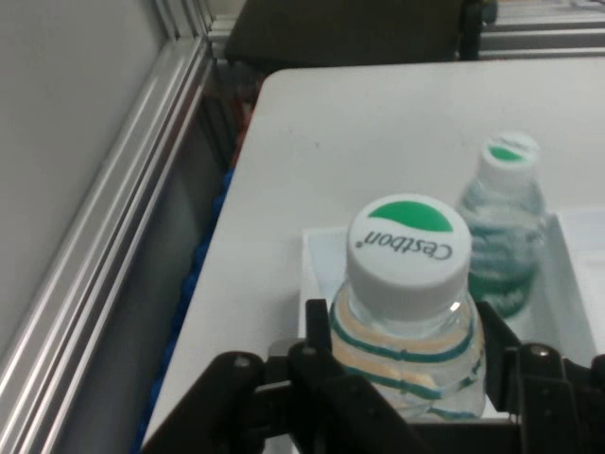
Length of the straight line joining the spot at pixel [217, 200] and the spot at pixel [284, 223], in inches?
Around 13.3 in.

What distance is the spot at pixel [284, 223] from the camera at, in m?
Depth: 0.575 m.

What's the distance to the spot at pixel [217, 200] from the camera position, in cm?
Its depth is about 89.2 cm.

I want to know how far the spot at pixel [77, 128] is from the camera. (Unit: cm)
70.5 cm, roughly.

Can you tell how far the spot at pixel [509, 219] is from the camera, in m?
0.348 m or so.

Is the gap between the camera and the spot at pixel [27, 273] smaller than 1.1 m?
Yes

